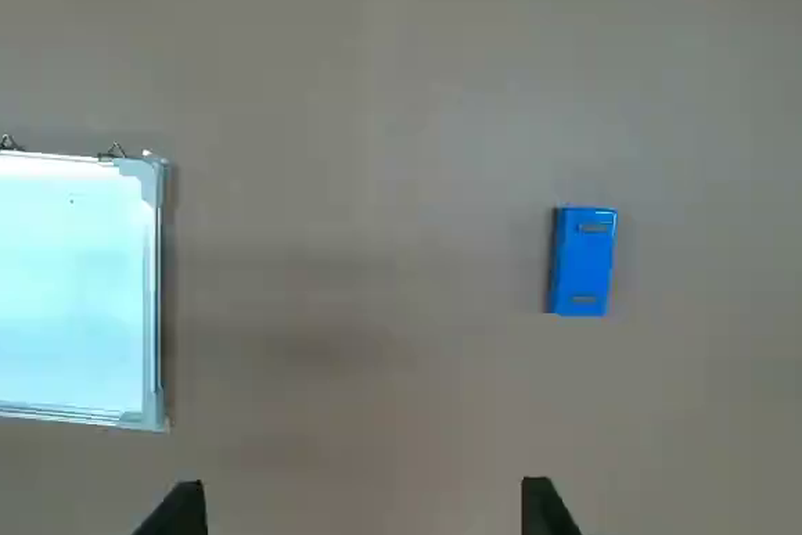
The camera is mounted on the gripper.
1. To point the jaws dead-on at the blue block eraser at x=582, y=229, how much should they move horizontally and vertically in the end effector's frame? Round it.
19cm to the right; 7cm up.
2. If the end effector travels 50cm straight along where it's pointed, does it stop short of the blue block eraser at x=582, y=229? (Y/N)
N.
